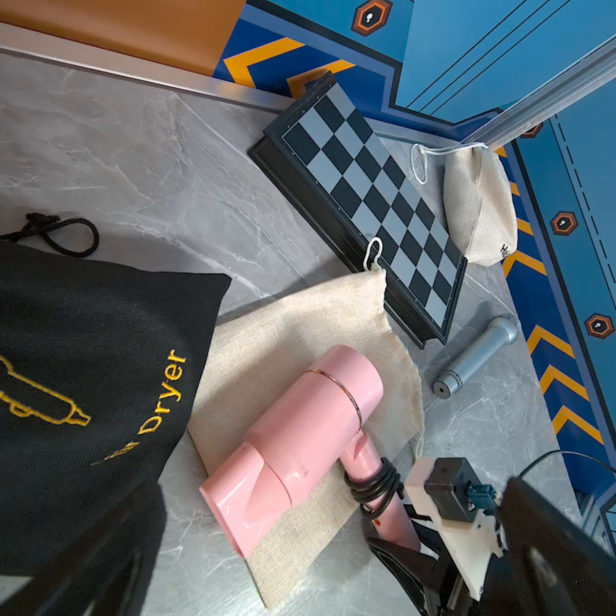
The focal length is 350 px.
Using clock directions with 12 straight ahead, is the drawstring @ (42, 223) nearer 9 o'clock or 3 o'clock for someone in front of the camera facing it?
3 o'clock.
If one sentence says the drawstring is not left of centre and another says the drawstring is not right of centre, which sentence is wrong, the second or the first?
The first.
